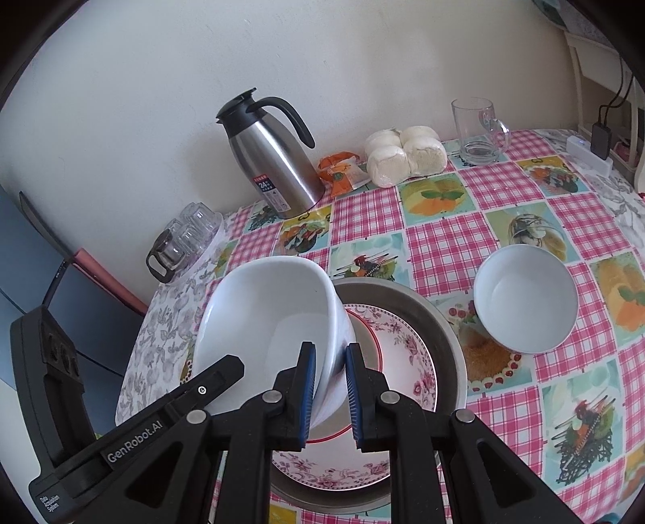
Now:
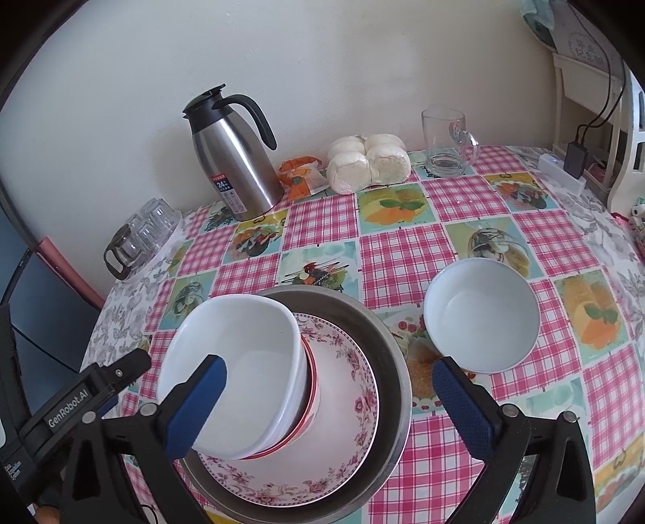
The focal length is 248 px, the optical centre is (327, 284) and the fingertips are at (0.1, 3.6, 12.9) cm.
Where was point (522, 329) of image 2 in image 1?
[562, 312]
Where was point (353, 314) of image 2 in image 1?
[408, 302]
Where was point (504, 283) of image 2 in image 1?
[544, 268]
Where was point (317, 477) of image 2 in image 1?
[377, 460]
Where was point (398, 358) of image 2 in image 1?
[453, 342]
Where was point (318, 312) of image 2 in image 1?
[374, 302]
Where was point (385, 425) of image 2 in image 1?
[443, 405]
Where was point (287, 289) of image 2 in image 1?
[341, 282]
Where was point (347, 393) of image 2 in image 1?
[406, 377]
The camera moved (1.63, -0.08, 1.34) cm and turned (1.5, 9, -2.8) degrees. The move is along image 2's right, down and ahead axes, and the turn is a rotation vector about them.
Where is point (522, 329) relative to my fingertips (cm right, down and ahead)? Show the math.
Match in image 1: (562, 312)
Lens distortion: too large to triangulate
Estimated depth ≈ 16.8 cm
Right of the camera ≈ 17.4 cm
Down from the camera ≈ 4.1 cm
Offset = (right, down, depth) − fingertips = (17.4, 4.1, 16.8) − (0.1, 3.6, 12.9) = (17.3, 0.5, 3.9) cm
Between the fingers? no
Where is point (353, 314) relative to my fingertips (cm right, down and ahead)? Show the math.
Match in image 1: (408, 302)
Lens distortion: too large to triangulate
Estimated depth ≈ 21.7 cm
Right of the camera = (x − centre x) × depth / focal length = (353 − 327) × 21.7 / 248 = 2.3 cm
Down from the camera = (y − centre y) × depth / focal length = (314 − 284) × 21.7 / 248 = 2.6 cm
Offset = (right, down, depth) − fingertips = (2.3, 2.6, 21.7) − (0.1, 3.6, 12.9) = (2.2, -1.0, 8.8) cm
Between the fingers? no
